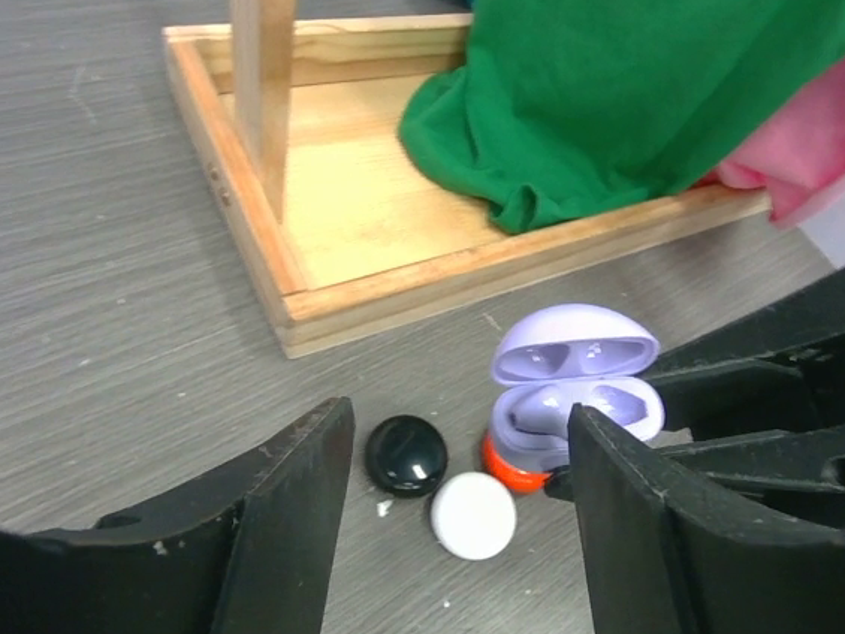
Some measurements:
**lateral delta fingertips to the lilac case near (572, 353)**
Should be 1.2 inches right.

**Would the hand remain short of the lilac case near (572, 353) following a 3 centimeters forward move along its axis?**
no

